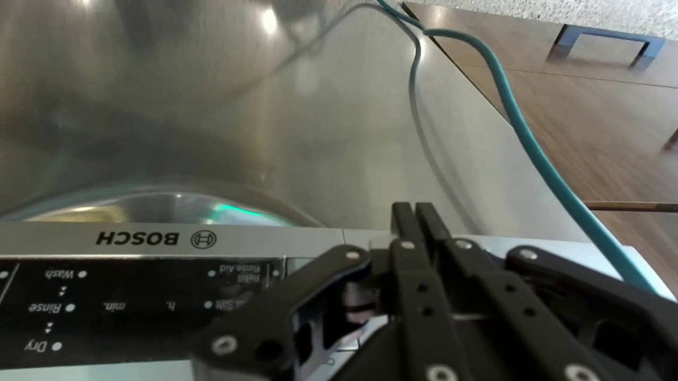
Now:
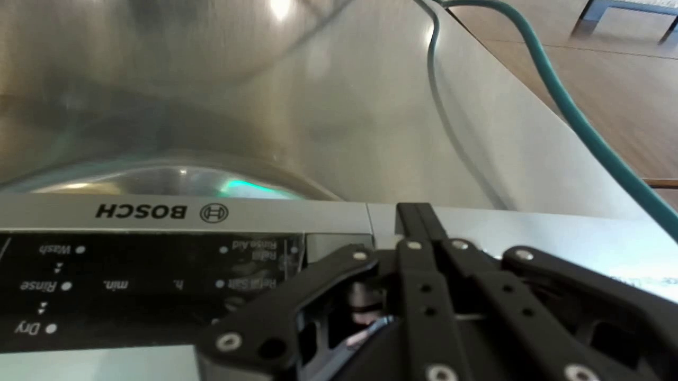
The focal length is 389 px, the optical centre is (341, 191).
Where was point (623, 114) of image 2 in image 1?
[589, 139]
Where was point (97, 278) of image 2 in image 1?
[98, 300]
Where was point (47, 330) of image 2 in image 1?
[54, 348]
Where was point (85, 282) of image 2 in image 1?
[87, 304]
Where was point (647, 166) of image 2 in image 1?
[606, 190]
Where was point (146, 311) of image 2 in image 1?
[142, 330]
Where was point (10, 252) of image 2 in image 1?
[19, 276]
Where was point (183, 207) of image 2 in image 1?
[175, 234]
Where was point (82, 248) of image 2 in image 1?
[84, 273]
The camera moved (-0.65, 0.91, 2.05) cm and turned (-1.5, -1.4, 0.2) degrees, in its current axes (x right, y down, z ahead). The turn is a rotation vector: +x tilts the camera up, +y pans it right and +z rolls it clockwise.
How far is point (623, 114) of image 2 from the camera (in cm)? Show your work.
Same point in image 1: (589, 139)
Lens distortion: small
Without the rotation = (589, 139) rotated by (1.5, 1.4, -0.2) degrees = (603, 127)
Shift in x = 603 − 623 = -20 px
Pixels from centre = 603 − 341 = 262 px
Depth = (focal length × move right − pixels from centre × move ahead) ÷ shift = (389 × (-0.65) − 262 × 2.05) ÷ (-20) = (-252.85 − 537.1) ÷ (-20) = -789.95 ÷ (-20) = 39.5 cm
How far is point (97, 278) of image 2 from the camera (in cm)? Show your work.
Same point in image 1: (98, 300)
Lens distortion: small
Without the rotation = (98, 300) rotated by (1.5, 1.4, -0.2) degrees = (113, 288)
Shift in x = 113 − 97 = 16 px
Pixels from centre = 113 − 341 = -228 px
Depth = (focal length × move right − pixels from centre × move ahead) ÷ shift = (389 × (-0.65) − (-228) × 2.05) ÷ 16 = (-252.85 − (-467.4)) ÷ 16 = 214.55 ÷ 16 = 13.4 cm
